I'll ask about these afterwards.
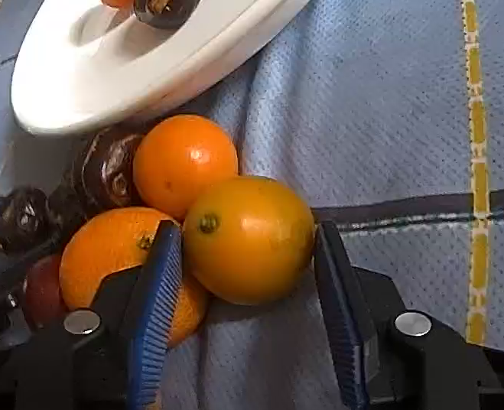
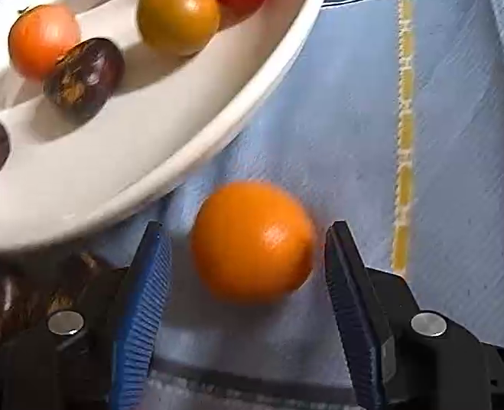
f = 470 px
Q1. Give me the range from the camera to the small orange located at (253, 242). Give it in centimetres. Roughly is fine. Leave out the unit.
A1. 12

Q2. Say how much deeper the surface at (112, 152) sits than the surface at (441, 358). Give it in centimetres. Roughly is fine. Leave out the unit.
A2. 13

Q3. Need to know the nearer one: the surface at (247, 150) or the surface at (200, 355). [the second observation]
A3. surface at (200, 355)

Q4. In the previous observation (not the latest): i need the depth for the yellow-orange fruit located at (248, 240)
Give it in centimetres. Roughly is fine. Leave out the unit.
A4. 11

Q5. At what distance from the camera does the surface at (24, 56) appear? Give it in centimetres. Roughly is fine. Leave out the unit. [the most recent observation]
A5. 22

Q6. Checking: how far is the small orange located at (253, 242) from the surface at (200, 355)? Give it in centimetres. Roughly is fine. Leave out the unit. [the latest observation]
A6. 5

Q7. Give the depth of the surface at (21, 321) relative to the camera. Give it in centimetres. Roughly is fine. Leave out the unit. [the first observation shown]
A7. 21

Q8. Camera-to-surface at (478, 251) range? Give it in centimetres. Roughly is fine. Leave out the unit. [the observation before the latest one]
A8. 11

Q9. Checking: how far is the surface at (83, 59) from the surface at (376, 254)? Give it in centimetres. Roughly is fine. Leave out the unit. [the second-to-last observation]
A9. 23

